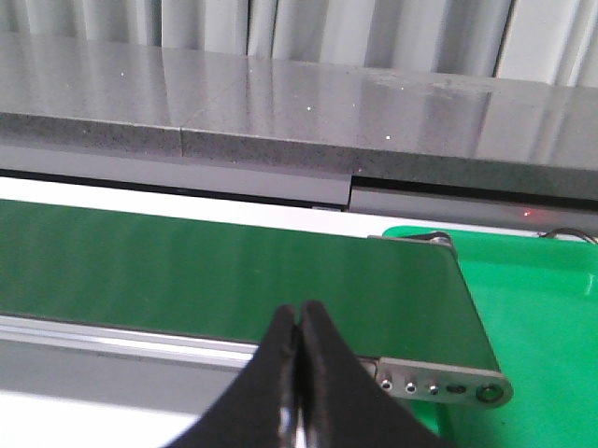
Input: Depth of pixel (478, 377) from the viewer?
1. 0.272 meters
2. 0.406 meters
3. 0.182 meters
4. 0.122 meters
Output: 1
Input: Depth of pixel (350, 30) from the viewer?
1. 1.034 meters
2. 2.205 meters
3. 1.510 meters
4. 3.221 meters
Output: 1
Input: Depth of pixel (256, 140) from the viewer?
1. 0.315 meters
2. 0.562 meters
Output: 2
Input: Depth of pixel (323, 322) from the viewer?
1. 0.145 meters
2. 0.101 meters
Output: 2
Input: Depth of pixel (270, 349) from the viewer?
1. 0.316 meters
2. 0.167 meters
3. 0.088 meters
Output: 3
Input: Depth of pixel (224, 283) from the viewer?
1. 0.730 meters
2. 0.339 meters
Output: 2
